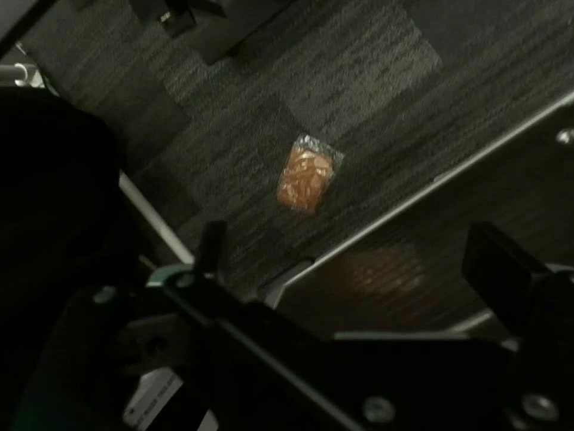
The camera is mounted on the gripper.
From the viewpoint of this photo, the point at x=449, y=146 is 1041mm away.
The real-world distance between the point at x=198, y=278 and the point at x=245, y=131 is approximately 1037mm.
Of the point at x=245, y=131 and the point at x=198, y=278, the camera is closer to the point at x=198, y=278.
Going straight from the point at x=219, y=261 to the point at x=449, y=146 covers 1010mm.
The distance from the camera to the point at x=479, y=24 is 955mm.
The camera is separated from the point at x=562, y=334 by 90mm.
Looking at the point at x=425, y=97 and the point at x=219, y=261, the camera sits closer to the point at x=219, y=261.
